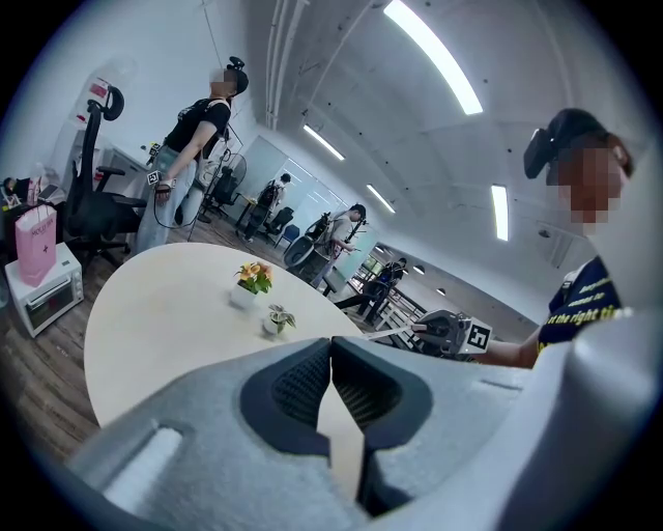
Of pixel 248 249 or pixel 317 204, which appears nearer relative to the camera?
pixel 248 249

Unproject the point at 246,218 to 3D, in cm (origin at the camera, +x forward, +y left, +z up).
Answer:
(382.7, 226.1, 114.9)

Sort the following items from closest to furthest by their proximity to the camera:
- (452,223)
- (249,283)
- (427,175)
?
(249,283), (427,175), (452,223)

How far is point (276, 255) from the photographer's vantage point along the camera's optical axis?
11.833ft

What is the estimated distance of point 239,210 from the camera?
3.77m

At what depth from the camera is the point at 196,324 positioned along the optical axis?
271mm

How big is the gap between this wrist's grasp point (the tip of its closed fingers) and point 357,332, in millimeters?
773

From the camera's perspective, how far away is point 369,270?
5218mm

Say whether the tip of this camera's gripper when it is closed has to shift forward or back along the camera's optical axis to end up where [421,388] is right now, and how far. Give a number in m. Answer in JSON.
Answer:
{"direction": "back", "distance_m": 0.067}

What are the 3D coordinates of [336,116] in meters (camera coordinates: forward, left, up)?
(3.042, -0.139, 3.559)

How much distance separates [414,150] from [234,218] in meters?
4.72

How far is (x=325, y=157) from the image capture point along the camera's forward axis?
4.26 meters

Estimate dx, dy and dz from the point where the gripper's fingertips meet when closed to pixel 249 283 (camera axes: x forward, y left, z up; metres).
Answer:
(0.291, 0.232, -0.009)

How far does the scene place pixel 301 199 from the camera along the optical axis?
4478 millimetres

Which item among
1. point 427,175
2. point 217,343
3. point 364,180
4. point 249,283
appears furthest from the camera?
point 364,180

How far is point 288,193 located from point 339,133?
7.158 ft

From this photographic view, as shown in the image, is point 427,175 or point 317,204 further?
point 317,204

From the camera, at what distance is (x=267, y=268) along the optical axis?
1.476ft

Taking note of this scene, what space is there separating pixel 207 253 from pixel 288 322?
1.425 feet

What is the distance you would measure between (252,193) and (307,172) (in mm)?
1698

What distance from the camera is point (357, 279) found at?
17.463 feet

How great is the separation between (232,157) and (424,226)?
5.63 m

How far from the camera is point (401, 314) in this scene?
3.78 meters

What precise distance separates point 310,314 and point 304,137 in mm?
5030

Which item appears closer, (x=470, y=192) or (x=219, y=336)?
(x=219, y=336)

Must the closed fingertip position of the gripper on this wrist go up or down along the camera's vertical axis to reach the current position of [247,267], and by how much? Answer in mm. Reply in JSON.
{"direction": "up", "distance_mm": 36}

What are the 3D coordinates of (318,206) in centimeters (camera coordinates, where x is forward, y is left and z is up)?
(470.4, 37.1, 168.7)
